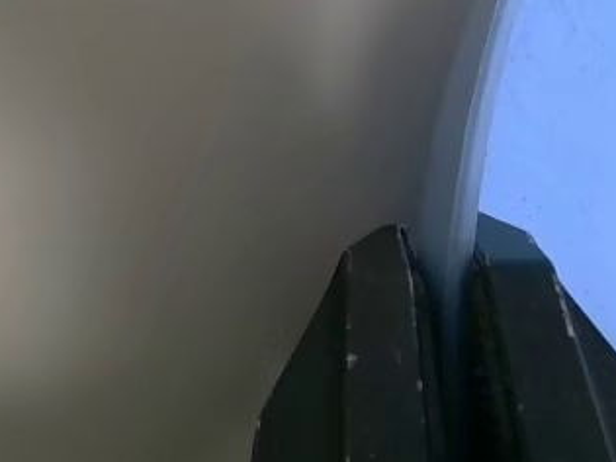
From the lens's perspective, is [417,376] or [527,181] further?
[527,181]

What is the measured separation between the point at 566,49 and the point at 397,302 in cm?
7.2

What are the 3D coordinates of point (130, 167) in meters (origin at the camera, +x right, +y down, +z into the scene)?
(-0.023, -0.008, 0.099)

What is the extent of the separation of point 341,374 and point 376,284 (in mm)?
11

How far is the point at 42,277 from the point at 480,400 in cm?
5.3

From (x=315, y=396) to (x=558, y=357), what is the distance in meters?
0.021

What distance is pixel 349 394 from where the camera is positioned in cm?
6.5

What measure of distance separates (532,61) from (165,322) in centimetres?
6.8

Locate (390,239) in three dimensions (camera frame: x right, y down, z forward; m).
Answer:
(0.009, 0.001, 0.080)

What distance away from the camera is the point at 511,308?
0.232 ft

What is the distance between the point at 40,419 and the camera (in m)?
0.089

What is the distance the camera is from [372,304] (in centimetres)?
7.2

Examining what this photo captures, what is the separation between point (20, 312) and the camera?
90 mm

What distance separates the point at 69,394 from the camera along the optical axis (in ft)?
0.299

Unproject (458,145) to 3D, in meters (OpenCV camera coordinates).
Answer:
(0.016, -0.009, 0.083)

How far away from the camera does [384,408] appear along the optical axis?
6.4 cm

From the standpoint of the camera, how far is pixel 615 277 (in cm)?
12.6

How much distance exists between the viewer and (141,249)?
9.8cm
